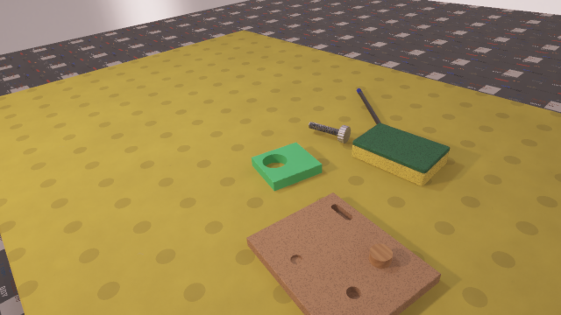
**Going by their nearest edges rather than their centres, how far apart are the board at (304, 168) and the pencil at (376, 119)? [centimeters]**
12.3 cm

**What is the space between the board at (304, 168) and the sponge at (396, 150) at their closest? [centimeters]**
5.1 cm

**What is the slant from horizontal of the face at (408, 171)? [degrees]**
89 degrees

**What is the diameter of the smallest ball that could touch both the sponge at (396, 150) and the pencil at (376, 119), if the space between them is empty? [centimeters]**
1.3 cm

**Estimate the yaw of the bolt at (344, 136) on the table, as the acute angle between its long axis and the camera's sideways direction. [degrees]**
35 degrees

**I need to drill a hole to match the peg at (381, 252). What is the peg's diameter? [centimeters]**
1.9 cm

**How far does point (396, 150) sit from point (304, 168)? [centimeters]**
11.1 cm

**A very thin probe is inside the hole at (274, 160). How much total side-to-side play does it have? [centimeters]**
3.1 cm

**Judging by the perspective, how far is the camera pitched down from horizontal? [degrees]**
34 degrees

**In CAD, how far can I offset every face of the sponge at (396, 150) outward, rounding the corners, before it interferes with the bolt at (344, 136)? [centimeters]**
2.3 cm

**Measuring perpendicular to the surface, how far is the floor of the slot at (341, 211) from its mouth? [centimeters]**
0.9 cm

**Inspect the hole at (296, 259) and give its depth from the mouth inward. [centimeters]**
0.3 cm

